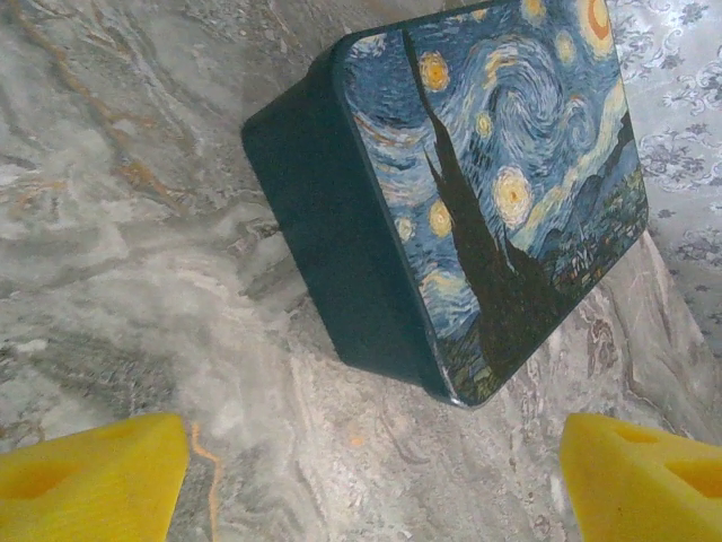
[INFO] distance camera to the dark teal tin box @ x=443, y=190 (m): 0.14
